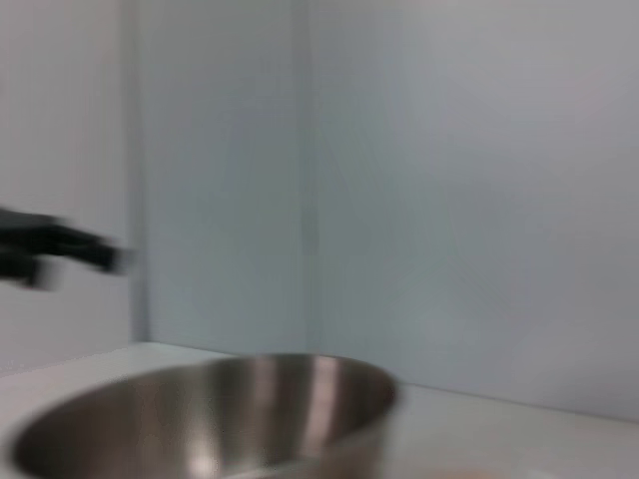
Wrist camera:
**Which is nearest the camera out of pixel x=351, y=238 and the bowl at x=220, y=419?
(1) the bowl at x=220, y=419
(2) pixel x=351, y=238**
1

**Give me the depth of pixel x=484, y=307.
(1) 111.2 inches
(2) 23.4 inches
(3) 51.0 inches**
2

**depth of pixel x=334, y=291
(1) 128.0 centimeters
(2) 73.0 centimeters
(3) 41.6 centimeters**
2

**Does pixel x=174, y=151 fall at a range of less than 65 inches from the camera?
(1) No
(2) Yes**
2

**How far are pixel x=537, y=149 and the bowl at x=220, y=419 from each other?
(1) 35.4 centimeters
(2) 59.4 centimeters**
1

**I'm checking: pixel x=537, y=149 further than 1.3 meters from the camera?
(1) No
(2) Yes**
1

